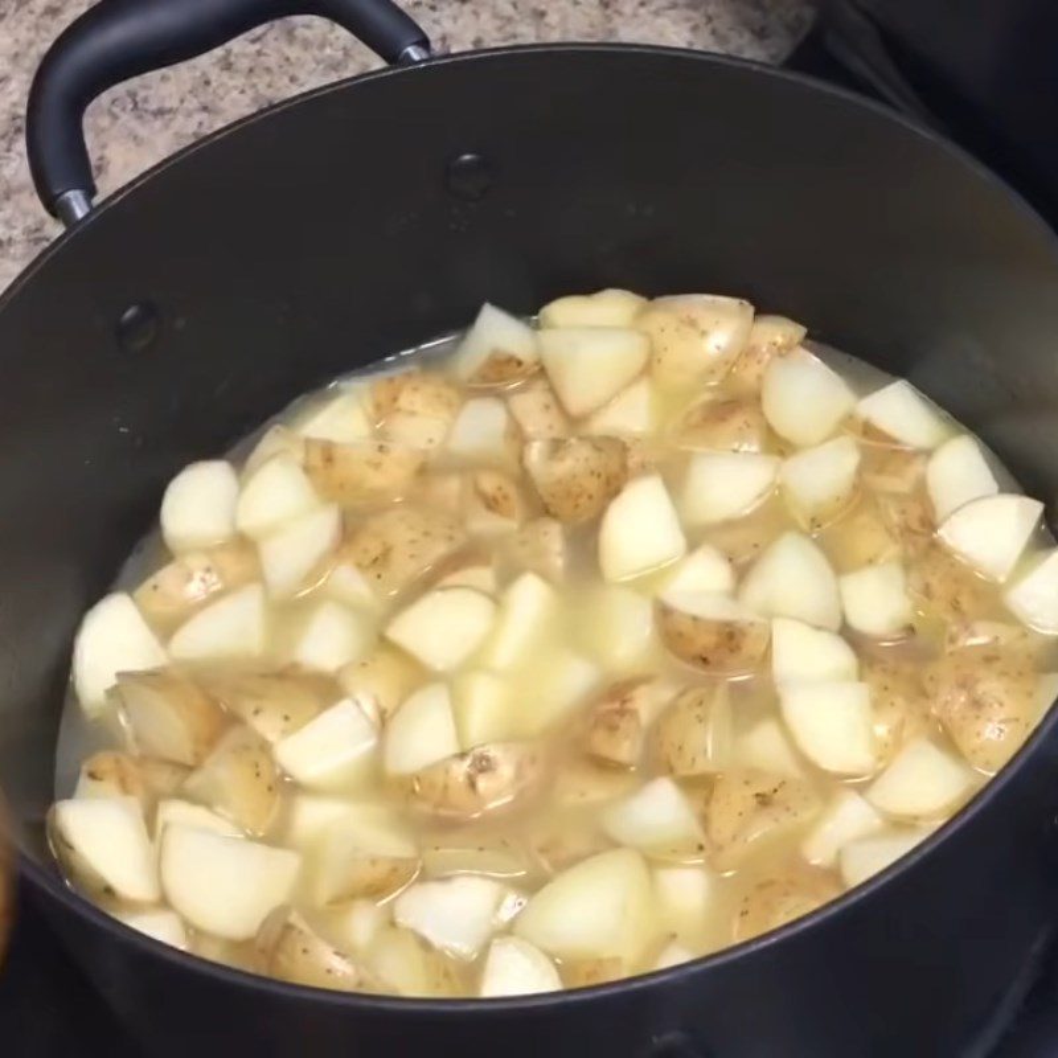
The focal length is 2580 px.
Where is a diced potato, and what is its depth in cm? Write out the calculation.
Pixel: (225, 880)
Opposite edges: (162, 864), (290, 897)
Size in pixels = √((290 − 162)² + (897 − 864)²) = 132 px
Actual size ≈ 3.5 cm
Distance = focal length × actual size / size in pixels = 2580 × 3.5 / 132 = 68.4 cm
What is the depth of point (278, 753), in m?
0.72
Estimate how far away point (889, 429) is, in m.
0.78
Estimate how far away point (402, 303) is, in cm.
82.3
